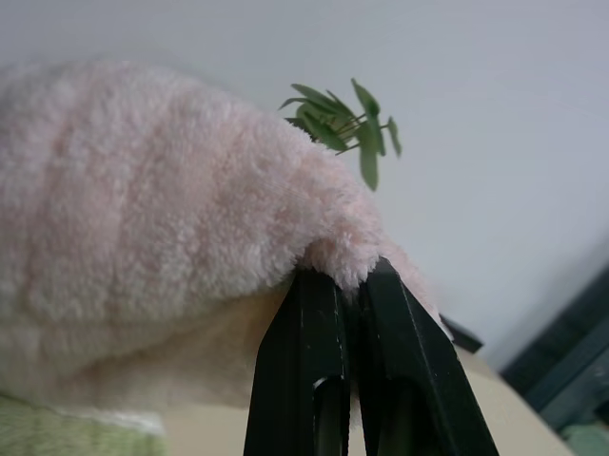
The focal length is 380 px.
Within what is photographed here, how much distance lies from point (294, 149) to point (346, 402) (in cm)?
5.1

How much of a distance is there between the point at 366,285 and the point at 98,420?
0.10 m

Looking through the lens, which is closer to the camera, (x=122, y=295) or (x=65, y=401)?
(x=122, y=295)

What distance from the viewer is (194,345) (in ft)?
0.29

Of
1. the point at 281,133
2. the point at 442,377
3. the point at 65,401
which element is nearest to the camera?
the point at 442,377

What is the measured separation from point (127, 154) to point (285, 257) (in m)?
0.04

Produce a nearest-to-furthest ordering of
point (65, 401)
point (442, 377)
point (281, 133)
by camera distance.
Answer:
point (442, 377)
point (281, 133)
point (65, 401)

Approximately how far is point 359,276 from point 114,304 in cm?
5.2

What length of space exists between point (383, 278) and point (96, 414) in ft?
0.34

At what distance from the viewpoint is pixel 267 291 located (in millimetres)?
77

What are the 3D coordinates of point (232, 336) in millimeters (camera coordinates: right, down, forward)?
(-16, 24, 83)

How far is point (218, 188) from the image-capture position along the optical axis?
0.08 metres

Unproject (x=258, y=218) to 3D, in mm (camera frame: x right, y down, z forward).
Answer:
(-9, -2, 75)

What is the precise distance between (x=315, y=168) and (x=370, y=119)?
16.36 inches

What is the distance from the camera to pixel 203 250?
7.4 cm

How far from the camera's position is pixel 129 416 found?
0.385 ft

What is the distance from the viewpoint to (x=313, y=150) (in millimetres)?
83

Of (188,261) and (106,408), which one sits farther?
(106,408)

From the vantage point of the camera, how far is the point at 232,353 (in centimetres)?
8.7

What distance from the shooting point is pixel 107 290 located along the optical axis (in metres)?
0.08

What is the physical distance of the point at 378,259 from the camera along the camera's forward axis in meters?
0.08

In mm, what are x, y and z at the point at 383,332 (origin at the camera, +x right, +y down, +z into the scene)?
(14, 18, 66)
